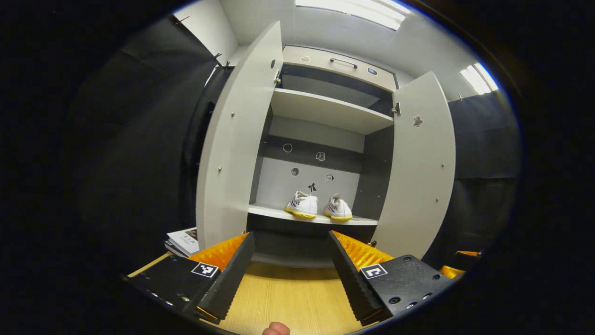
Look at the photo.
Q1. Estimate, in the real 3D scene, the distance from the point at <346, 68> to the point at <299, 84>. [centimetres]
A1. Around 22.8 cm

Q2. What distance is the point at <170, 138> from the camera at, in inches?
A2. Around 25.3 in

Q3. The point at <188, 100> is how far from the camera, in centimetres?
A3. Around 68.2 cm

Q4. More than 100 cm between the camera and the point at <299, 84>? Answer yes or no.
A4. No

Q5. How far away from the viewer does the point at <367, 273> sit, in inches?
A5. Around 2.4 in

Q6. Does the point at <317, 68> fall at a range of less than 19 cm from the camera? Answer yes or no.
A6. No

